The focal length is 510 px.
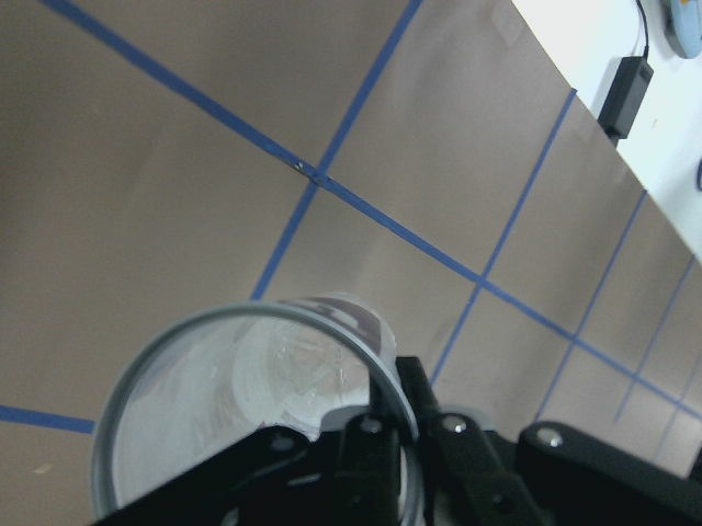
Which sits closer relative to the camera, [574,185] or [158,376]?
[158,376]

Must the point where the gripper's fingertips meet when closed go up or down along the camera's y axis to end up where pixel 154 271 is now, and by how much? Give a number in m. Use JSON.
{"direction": "up", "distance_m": 0.032}

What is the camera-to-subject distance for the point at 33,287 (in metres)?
0.32

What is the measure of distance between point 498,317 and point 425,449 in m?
0.51

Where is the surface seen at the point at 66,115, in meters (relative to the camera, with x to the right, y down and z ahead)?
(-0.175, -0.087, 0.304)

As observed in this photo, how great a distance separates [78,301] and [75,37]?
0.16 meters

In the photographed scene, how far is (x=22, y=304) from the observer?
31.9cm

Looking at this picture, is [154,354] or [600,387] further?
[600,387]

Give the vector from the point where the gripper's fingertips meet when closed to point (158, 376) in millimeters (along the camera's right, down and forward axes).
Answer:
(-88, 5, 35)

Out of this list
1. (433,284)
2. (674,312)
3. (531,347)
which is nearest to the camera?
(433,284)

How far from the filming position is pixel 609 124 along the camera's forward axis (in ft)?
2.34

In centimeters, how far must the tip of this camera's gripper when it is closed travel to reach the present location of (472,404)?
49.2

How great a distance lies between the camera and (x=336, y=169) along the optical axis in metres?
0.42

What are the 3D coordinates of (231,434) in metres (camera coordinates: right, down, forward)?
(-0.058, 0.078, 0.232)

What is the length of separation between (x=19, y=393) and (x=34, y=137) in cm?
16.5

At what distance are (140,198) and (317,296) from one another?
6.55 inches

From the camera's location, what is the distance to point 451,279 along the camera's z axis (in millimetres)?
535

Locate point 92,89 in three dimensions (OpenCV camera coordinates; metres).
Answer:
(-0.161, -0.104, 0.308)

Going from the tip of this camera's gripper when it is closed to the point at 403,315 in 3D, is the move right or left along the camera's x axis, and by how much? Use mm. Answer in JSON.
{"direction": "right", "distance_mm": 31}

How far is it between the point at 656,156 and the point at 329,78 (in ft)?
2.23

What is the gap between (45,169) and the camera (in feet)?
1.00

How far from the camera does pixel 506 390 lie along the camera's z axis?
64.9cm

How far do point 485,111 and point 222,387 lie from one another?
0.39 meters

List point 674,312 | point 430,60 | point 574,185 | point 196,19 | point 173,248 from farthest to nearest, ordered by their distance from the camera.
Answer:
point 674,312
point 574,185
point 430,60
point 173,248
point 196,19

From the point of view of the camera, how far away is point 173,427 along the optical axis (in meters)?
0.21

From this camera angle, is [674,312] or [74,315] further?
[674,312]

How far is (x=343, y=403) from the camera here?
27.1cm
